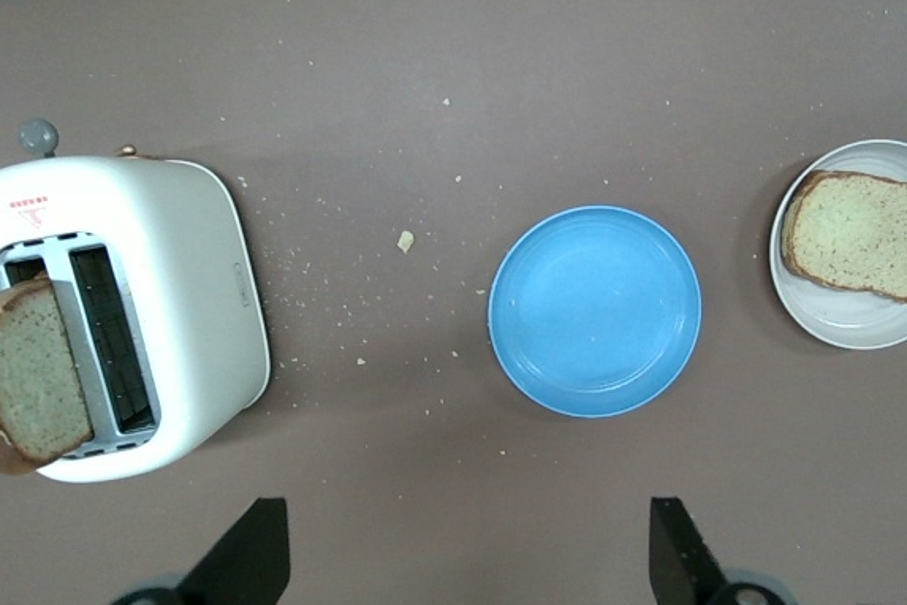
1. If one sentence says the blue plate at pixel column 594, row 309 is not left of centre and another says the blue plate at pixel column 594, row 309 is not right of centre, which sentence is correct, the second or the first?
The first.
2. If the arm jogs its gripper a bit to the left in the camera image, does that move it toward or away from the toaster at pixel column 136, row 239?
Toward.
